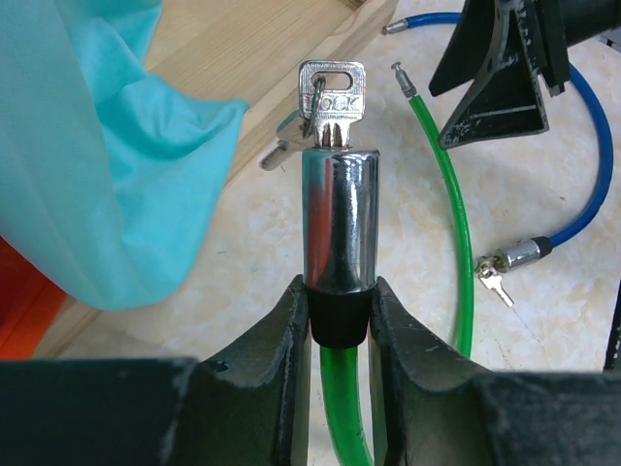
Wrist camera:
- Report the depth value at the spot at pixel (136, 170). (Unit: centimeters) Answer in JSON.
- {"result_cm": 35.5}
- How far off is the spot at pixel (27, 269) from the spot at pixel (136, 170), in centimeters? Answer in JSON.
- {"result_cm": 11.4}
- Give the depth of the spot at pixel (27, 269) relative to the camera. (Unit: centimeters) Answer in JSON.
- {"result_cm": 27.6}
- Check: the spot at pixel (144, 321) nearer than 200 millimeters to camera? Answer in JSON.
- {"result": false}
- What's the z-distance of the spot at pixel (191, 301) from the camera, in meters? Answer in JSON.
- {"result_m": 0.348}
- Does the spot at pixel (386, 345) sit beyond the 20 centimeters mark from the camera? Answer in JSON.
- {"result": false}
